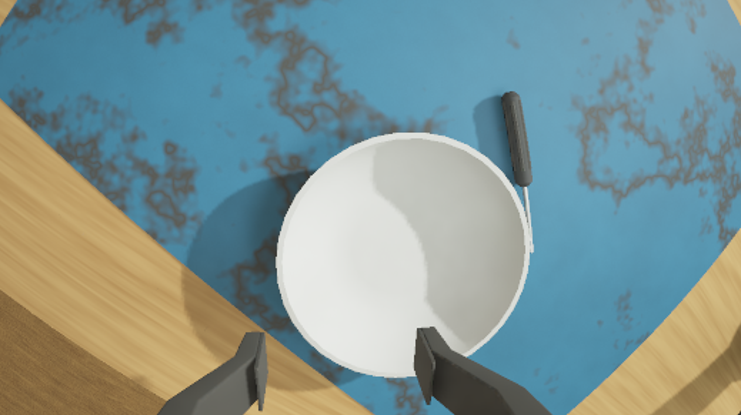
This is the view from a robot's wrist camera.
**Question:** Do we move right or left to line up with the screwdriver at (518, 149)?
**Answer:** Right.

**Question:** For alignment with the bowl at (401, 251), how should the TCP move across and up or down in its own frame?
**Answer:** Right 3.9 cm, up 1.5 cm.

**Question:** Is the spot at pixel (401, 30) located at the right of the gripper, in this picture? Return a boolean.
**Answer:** True

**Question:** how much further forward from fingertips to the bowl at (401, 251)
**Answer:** 8.1 cm.

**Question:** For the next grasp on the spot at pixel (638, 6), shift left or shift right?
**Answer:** Right.

